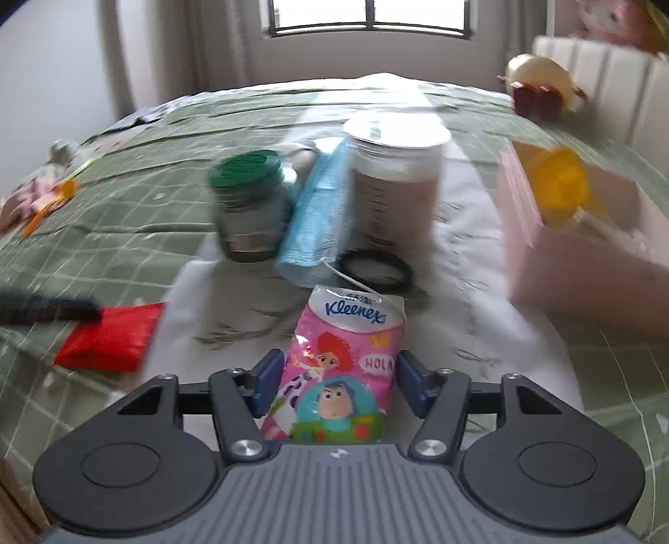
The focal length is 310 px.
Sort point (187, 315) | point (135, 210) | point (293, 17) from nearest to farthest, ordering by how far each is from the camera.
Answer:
point (187, 315) < point (135, 210) < point (293, 17)

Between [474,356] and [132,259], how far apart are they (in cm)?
30.9

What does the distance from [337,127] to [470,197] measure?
0.31 metres

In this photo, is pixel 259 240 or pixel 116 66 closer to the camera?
pixel 259 240

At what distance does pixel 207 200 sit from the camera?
13.28 inches

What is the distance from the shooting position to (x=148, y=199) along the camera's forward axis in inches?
13.85

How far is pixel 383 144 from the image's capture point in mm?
190

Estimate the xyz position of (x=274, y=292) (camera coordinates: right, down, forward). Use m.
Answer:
(-0.047, 0.006, 0.225)

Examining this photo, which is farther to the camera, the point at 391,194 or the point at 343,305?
the point at 391,194

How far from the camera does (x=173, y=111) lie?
0.83 metres

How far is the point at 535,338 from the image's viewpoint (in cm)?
17.8

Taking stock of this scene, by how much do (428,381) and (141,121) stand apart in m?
1.18

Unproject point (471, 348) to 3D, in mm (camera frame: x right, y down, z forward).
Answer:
(82, 40, 179)

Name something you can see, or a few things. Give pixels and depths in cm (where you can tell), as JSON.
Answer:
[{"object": "pink Kleenex tissue pack", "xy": [343, 368]}, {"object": "flat red soft packet", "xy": [111, 335], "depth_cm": 17.7}, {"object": "white-lidded jar", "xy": [395, 180], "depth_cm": 20.4}, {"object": "black hair tie", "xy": [376, 270]}, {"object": "green-lidded jar", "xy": [249, 205], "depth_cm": 21.3}, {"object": "pink box", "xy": [577, 234], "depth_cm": 15.7}]

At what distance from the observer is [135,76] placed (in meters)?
1.13

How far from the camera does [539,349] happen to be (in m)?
0.17

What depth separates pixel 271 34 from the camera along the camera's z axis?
156.0 cm

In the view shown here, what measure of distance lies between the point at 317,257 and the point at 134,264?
0.19 meters
